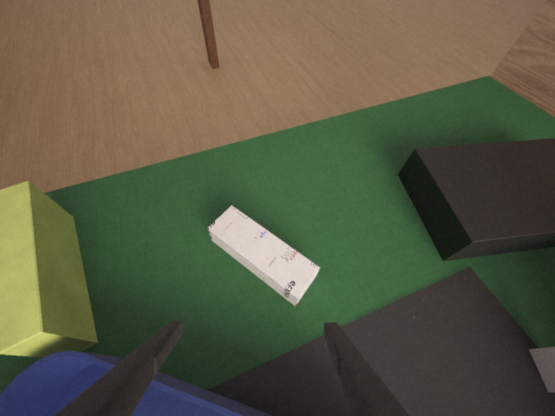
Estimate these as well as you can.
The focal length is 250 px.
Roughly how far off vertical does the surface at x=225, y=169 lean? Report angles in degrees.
90 deg
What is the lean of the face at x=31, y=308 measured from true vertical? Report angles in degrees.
90 deg
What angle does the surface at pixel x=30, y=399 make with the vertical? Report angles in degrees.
0 deg
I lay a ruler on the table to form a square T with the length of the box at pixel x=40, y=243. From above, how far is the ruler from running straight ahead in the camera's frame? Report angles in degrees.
59 deg
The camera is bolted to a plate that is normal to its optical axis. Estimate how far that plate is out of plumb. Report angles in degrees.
57 deg
